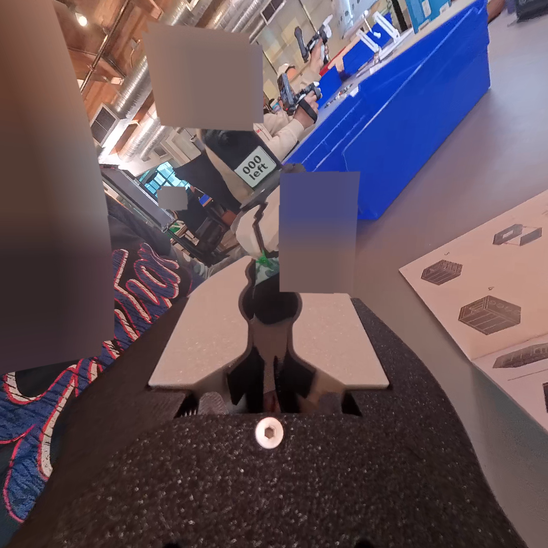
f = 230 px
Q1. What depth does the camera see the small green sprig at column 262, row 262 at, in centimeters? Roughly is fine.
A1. Roughly 15 cm.

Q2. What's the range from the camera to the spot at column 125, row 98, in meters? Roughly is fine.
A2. It's roughly 3.93 m from the lens.

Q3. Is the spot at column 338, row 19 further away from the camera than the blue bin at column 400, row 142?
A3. yes

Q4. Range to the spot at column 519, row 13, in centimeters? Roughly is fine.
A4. Roughly 40 cm.

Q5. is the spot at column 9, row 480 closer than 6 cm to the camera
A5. no

